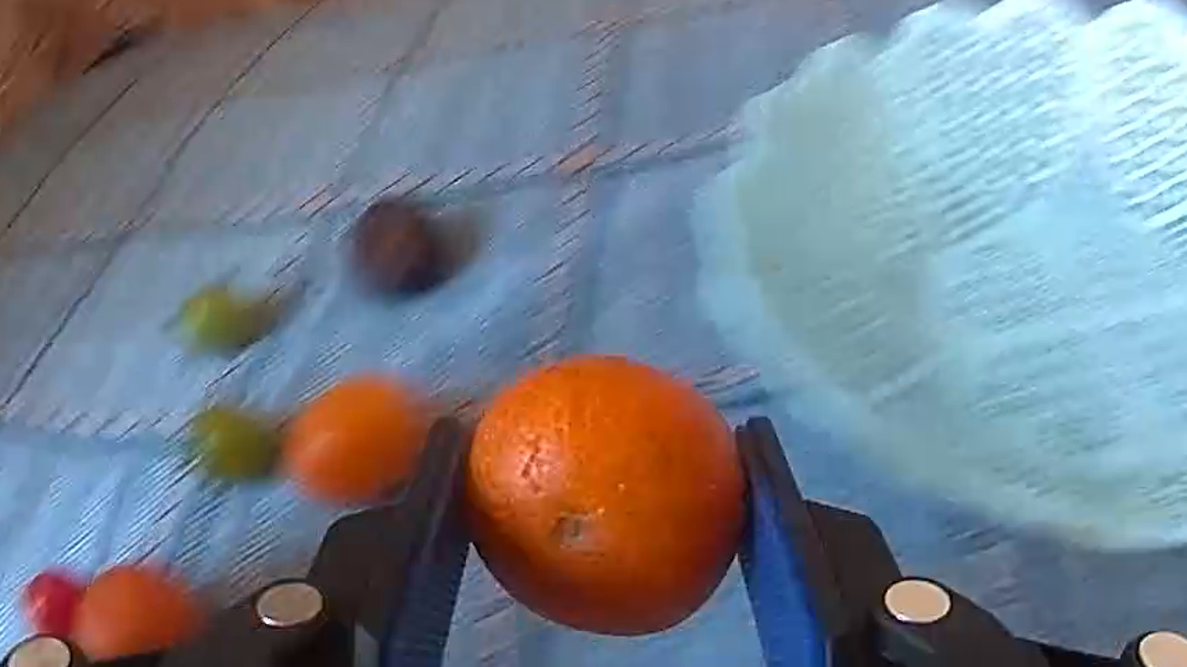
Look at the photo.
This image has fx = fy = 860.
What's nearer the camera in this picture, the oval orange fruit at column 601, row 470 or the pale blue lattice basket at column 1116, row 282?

oval orange fruit

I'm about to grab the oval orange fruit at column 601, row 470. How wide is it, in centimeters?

3.4

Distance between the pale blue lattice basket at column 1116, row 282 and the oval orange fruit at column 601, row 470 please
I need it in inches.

8.1

